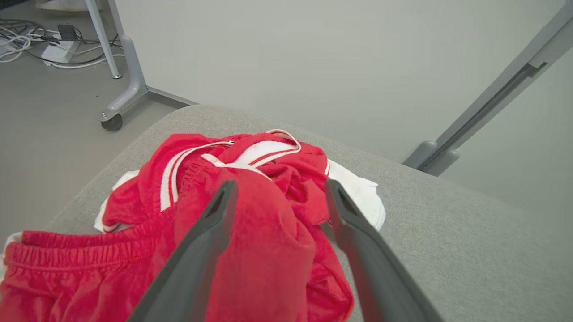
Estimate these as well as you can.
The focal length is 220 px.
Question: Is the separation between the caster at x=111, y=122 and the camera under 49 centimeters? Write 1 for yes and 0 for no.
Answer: 0

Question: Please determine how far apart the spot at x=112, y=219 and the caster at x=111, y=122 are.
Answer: 69.9 centimeters

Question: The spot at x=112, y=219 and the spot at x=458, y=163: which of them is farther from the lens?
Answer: the spot at x=458, y=163

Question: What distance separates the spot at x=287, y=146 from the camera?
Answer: 20.7 centimeters

